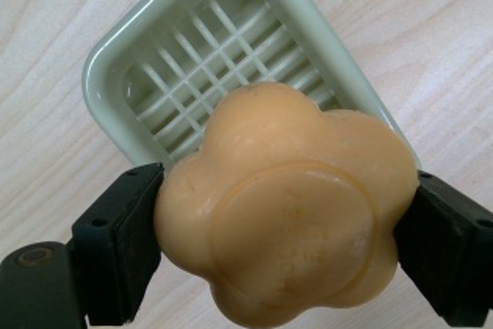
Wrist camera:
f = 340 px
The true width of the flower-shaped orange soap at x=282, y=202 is 6.1 centimeters.
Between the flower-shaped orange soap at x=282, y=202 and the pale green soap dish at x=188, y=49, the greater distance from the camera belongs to the pale green soap dish.
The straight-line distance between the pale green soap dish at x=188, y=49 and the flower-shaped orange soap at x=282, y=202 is 9.1 centimeters.
